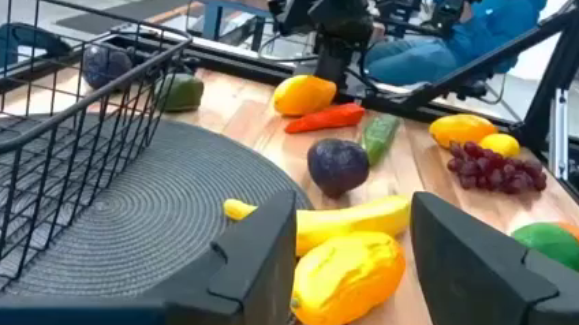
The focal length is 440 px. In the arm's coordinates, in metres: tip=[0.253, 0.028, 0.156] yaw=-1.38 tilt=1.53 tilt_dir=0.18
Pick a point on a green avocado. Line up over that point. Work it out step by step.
Green avocado: at (544, 236)
Where the gripper would land: below the image
Error right in the image: about 0.232 m
Error up in the image: about 0.247 m
Image right, in the arm's axes = (cos(yaw), sin(yaw)) = (cos(-1.38), sin(-1.38)) = (0.190, -0.982)
Image up, in the arm's axes = (-sin(yaw), cos(yaw)) = (0.982, 0.190)
Move = error right * image right + error up * image up = 0.232 * (0.190, -0.982) + 0.247 * (0.982, 0.190) = (0.287, -0.181) m
Goal = tip + move = (0.253, 0.028) + (0.287, -0.181) = (0.540, -0.153) m
Distance to move = sqrt(0.287^2 + (-0.181)^2) = 0.339 m
Lined up before moving (within 0.02 m)? 0.339 >= 0.02, so no
